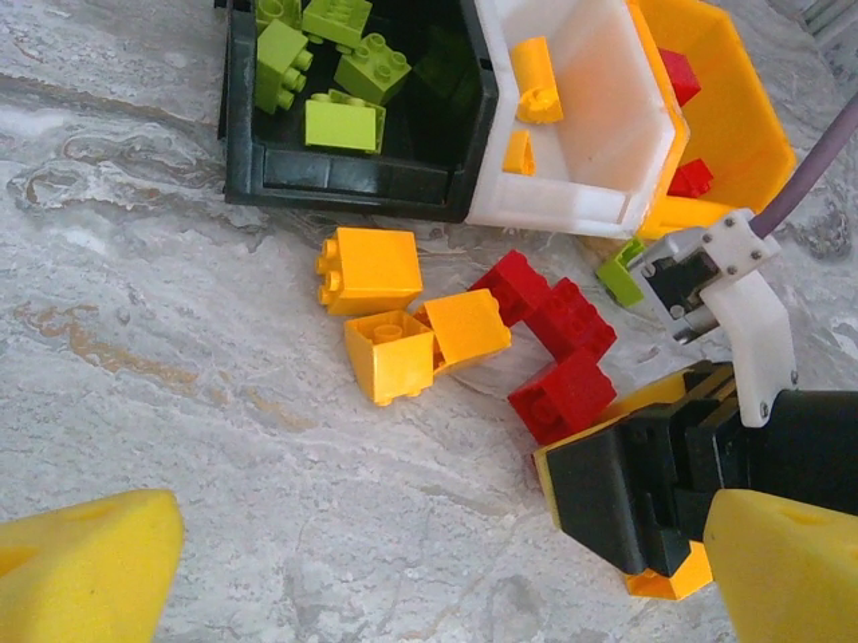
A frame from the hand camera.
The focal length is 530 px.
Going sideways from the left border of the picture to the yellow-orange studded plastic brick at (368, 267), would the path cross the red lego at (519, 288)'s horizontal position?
no
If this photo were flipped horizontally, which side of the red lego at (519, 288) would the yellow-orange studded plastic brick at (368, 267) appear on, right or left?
right
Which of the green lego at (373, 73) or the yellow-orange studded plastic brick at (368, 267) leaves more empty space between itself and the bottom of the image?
the green lego
